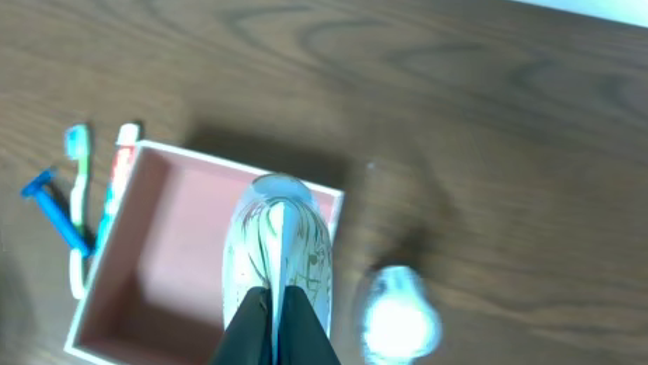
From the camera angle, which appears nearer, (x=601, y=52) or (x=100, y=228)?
(x=100, y=228)

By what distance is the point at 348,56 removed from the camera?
0.520 metres

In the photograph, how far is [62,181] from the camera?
484 mm

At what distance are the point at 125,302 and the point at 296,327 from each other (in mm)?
436

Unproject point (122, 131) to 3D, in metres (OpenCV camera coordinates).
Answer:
(-0.223, -0.057, 0.481)

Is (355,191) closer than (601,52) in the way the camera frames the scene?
Yes

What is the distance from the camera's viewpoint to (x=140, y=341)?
0.453m

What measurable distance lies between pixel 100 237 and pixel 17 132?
171 millimetres

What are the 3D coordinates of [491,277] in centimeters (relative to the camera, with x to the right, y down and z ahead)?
(16.3, 9.3, 47.5)

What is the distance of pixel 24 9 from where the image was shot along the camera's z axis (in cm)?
52.6

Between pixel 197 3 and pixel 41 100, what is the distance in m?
0.221

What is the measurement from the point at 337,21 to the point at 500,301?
0.345 metres

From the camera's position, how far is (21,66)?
0.510 meters

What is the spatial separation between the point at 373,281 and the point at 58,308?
13.06 inches

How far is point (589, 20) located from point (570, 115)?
4.65 inches

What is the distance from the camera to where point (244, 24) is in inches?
20.69

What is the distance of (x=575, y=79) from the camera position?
20.39 inches

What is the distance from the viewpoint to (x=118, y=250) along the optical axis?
1.351 feet

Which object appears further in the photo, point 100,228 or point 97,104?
point 97,104

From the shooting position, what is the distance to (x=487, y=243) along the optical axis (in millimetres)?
482

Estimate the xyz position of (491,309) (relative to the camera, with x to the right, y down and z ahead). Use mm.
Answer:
(161, 122, 469)
